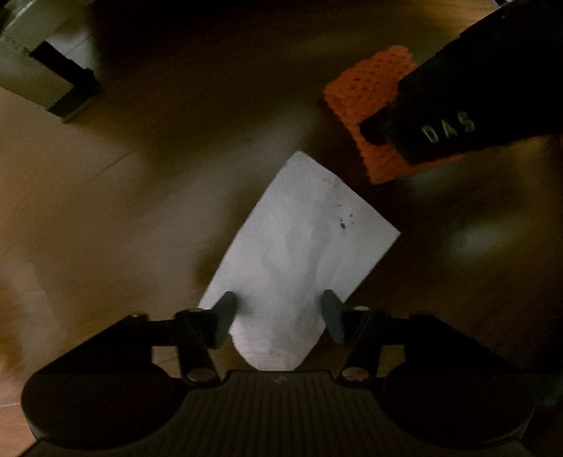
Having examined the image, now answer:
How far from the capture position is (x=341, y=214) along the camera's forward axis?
0.521ft

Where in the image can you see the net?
(366, 91)

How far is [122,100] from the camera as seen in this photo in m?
0.152

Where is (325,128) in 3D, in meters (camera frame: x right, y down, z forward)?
(0.030, -0.068, 0.160)

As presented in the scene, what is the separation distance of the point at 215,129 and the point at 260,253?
0.085 meters

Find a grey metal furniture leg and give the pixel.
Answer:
(42, 77)

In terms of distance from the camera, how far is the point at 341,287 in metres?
0.161

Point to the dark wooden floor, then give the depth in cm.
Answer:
(140, 196), 15.9 cm

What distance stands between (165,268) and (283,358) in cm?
9.8

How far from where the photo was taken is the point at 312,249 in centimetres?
15.8

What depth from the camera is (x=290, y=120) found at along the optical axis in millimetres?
160

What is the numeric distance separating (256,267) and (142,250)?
78mm

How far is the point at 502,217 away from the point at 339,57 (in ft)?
0.632

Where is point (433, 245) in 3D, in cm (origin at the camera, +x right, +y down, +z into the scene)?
(11.3, 0.9, 16.9)

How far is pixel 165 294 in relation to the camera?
0.164 metres

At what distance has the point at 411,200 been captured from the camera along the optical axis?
0.544ft

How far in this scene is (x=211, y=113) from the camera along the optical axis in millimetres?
157
